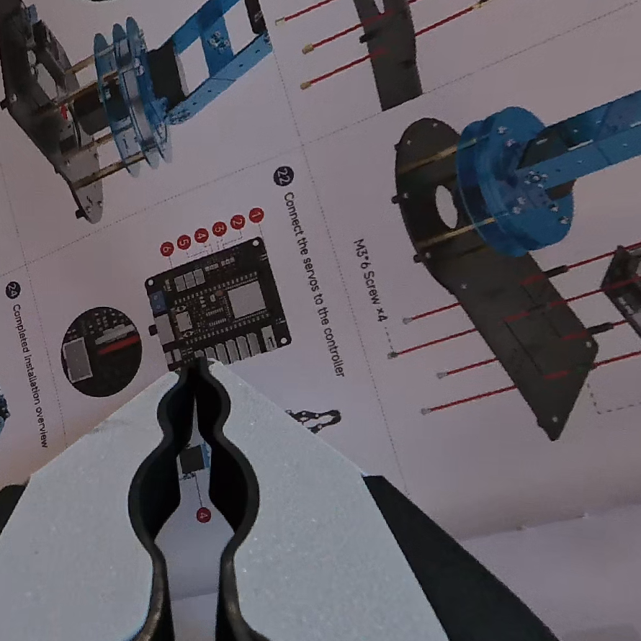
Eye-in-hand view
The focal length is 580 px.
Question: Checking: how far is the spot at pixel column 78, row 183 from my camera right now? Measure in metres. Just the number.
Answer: 0.163

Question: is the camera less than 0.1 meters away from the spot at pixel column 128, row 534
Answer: yes

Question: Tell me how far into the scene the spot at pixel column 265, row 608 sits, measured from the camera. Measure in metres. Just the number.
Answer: 0.069

